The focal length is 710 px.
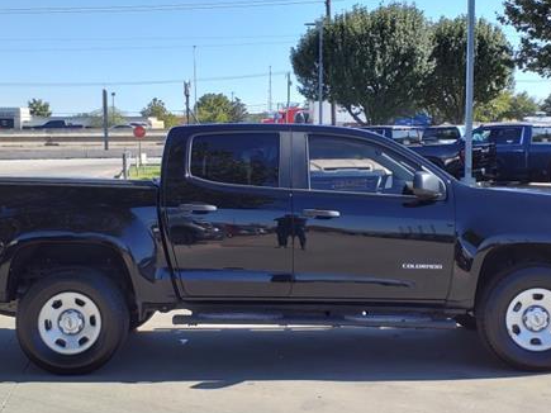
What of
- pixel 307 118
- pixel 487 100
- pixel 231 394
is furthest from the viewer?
pixel 307 118

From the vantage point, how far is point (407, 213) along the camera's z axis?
5374 mm

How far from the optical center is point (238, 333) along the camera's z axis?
22.1 feet

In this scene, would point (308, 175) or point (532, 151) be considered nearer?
point (308, 175)

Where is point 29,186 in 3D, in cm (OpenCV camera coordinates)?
(-188, -15, 544)

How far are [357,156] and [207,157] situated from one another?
119cm

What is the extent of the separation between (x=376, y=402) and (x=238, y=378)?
3.64 feet

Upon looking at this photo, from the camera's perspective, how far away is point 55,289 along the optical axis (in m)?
5.38

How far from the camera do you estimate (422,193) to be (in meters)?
5.25

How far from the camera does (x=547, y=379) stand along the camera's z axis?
5.31m

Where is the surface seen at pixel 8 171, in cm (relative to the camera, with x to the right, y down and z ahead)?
(-1237, -161, 3297)

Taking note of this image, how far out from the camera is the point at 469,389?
511 cm

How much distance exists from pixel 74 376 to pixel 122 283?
0.79m

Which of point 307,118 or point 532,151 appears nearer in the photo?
point 532,151

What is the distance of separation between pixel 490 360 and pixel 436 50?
36554 millimetres

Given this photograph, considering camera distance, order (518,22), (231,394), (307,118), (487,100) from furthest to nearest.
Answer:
(307,118) → (487,100) → (518,22) → (231,394)

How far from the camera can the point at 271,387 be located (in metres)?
5.20

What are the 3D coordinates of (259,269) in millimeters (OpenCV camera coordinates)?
(-125, 475, 5405)

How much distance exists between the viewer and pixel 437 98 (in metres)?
41.3

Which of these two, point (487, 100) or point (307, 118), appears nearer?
point (487, 100)

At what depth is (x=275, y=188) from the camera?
5457mm

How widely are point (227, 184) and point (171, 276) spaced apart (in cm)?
82

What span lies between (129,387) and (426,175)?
2.68 m
